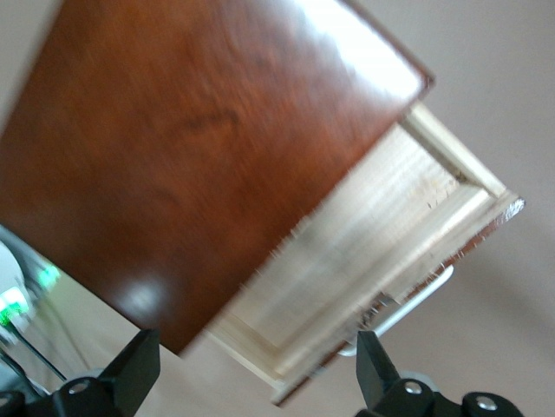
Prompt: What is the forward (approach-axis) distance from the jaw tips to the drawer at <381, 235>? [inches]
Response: 8 inches

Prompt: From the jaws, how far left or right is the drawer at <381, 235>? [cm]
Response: 12 centimetres right

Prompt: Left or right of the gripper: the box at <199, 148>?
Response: left

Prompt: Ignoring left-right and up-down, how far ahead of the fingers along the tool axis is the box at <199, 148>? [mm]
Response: 120 millimetres

